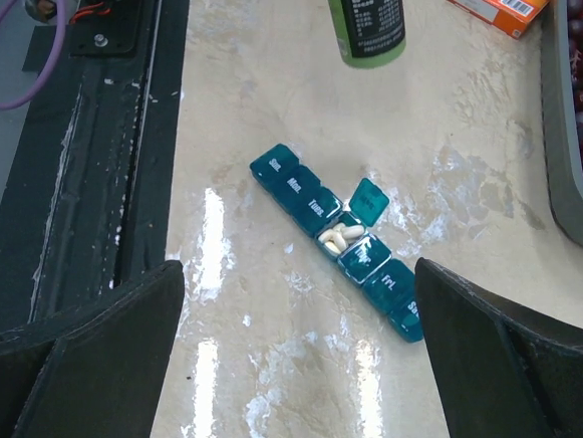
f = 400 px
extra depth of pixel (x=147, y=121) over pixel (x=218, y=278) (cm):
6.9
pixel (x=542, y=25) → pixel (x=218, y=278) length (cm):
44.5
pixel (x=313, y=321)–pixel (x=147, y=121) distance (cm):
26.1
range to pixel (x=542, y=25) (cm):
43.1
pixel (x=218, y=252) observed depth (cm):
34.5
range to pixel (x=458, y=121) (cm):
39.3
